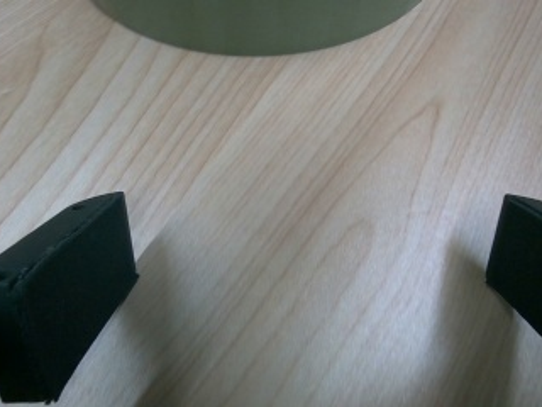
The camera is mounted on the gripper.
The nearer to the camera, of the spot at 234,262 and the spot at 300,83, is the spot at 234,262.
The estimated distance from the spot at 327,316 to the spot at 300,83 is 7.4 cm.
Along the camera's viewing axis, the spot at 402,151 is 11.0 cm out.
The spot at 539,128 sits 11.2 cm from the camera.
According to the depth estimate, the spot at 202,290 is 9.4 cm from the camera.
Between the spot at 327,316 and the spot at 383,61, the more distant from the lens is the spot at 383,61.
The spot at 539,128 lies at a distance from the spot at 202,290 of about 11.3 cm.
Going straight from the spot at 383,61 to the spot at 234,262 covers 8.4 cm.
